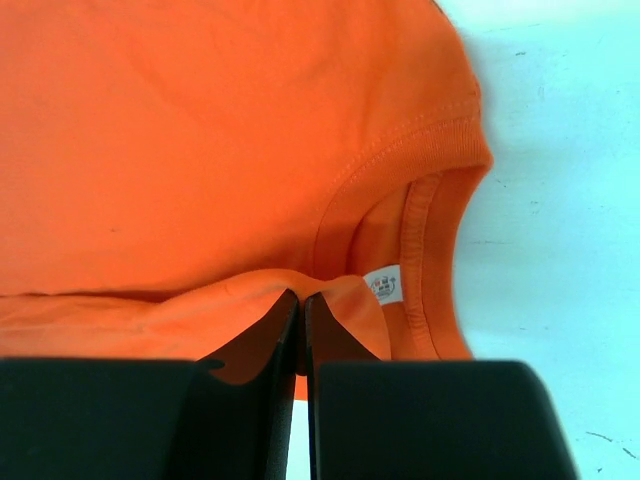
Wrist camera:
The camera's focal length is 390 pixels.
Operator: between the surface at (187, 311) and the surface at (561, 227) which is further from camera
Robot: surface at (187, 311)
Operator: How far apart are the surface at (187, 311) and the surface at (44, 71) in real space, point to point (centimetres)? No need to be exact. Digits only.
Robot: 15
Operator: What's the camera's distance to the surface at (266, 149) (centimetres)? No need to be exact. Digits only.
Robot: 20
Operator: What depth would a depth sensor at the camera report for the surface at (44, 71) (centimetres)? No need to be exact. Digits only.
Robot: 21
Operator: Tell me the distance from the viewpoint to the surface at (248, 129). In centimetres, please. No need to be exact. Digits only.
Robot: 20
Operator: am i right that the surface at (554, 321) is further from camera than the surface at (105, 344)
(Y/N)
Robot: N
